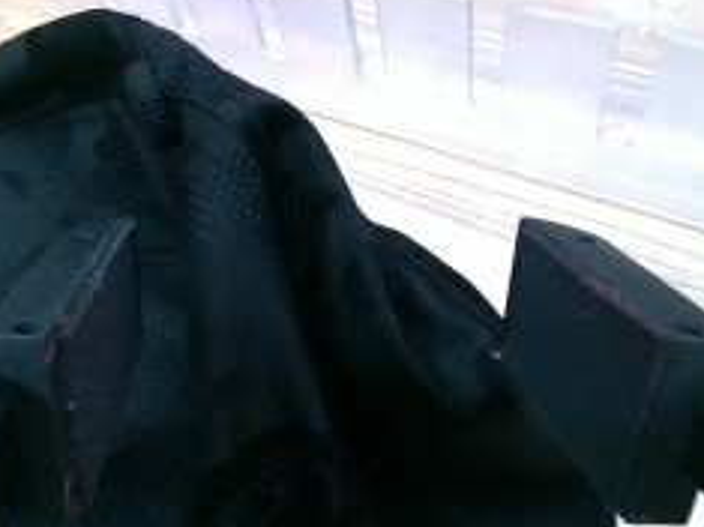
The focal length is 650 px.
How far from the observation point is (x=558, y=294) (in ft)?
0.31

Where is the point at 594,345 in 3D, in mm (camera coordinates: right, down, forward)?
(30, 10, 86)

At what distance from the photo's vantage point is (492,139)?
0.716 feet

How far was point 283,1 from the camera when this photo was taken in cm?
21.0

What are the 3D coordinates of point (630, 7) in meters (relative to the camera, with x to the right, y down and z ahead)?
(0.094, -0.088, 0.231)

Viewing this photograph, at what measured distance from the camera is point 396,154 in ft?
0.78

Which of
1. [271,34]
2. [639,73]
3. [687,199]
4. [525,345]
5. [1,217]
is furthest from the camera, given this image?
[271,34]

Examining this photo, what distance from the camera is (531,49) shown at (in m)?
0.18

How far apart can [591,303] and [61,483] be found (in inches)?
2.65

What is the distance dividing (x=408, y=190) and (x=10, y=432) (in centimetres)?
17.9

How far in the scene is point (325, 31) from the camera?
8.36 inches

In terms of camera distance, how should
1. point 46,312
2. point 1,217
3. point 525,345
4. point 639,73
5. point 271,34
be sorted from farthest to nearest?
point 271,34, point 639,73, point 1,217, point 525,345, point 46,312

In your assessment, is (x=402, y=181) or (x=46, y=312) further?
(x=402, y=181)

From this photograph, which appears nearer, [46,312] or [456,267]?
[46,312]

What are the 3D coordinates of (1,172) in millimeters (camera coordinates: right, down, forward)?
(-86, -23, 151)

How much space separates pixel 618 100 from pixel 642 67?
0.01 metres

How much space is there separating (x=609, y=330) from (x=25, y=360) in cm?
6.8

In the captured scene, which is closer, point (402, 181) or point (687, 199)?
point (687, 199)

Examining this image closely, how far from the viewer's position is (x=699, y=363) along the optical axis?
74mm

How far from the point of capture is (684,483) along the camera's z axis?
3.15 inches

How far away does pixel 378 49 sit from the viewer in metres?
0.21
